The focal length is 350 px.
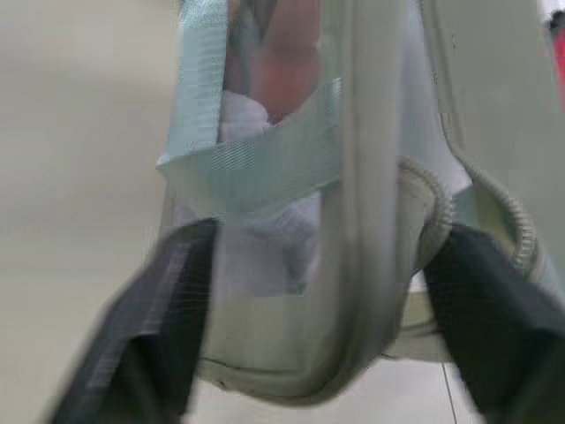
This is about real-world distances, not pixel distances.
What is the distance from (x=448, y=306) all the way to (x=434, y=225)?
0.019 m

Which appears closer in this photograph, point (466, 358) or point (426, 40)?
point (466, 358)

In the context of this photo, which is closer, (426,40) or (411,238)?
(411,238)

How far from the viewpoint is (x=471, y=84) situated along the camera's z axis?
119 mm

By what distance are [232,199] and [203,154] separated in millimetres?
19

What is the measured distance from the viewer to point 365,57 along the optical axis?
2.94 inches

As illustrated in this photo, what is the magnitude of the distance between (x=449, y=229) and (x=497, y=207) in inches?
1.23

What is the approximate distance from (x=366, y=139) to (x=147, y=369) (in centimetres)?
5.9

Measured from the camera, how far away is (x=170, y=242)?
0.262 ft

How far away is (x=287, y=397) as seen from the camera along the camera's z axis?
0.263ft

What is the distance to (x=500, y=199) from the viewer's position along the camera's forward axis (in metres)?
0.099

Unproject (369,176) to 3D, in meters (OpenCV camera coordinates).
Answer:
(0.018, -0.007, 0.068)

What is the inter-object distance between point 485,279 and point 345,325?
0.095ft

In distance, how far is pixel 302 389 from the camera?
7.7cm

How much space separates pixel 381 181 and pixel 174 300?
0.045m

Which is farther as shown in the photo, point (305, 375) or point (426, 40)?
point (426, 40)

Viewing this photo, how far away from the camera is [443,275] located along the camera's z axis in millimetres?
79

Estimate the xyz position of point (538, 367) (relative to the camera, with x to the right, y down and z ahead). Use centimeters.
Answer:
(4.5, 2.7, 6.0)

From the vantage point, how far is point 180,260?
7.1 cm

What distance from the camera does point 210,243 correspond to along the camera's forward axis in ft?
0.300

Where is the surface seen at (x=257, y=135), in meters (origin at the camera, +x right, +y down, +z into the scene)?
(-0.007, -0.025, 0.115)
